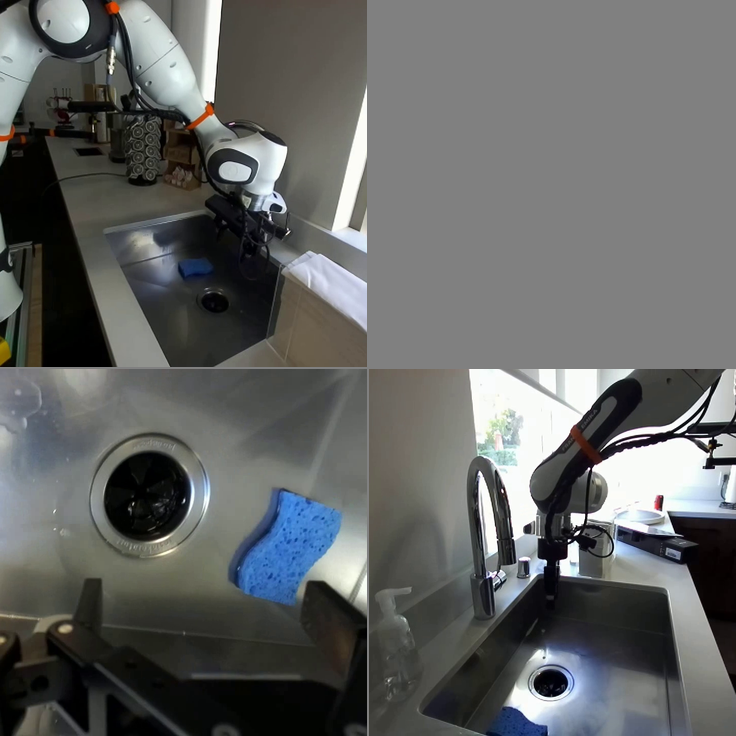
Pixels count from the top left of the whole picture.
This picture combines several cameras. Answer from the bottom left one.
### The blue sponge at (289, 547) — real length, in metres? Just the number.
0.114

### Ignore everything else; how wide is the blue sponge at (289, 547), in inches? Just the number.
2.9

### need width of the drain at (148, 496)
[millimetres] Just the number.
118

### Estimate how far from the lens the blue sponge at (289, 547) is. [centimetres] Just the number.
38.8

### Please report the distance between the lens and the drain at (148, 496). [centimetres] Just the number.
39.4

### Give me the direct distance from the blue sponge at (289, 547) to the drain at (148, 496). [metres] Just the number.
0.155

